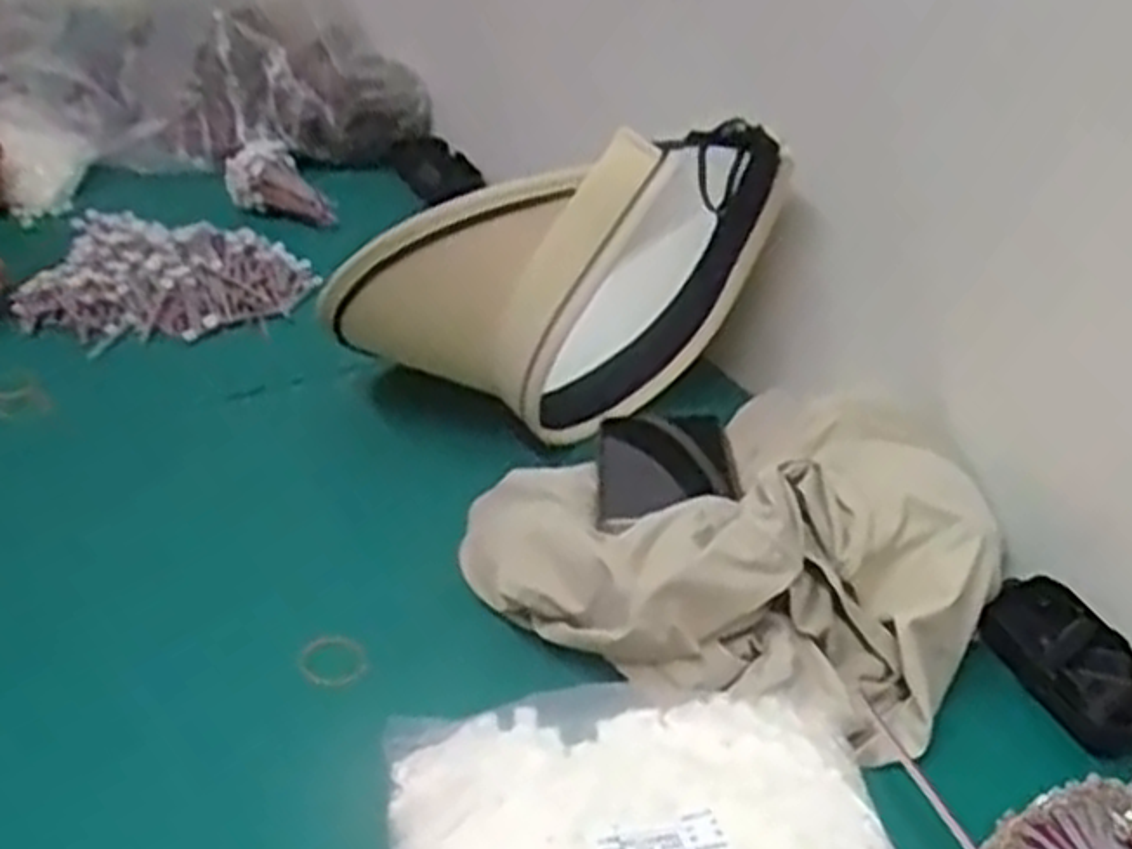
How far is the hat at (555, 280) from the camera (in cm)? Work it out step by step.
Edges: (337, 339), (787, 156)
Physical size ≈ 27.7 cm
Apparent size = √((787 − 337)² + (339 − 156)²) = 486 px
Focal length ≈ 1220 px
Distance = focal length × physical size / apparent size = 1220 × 27.7 / 486 = 69.5 cm
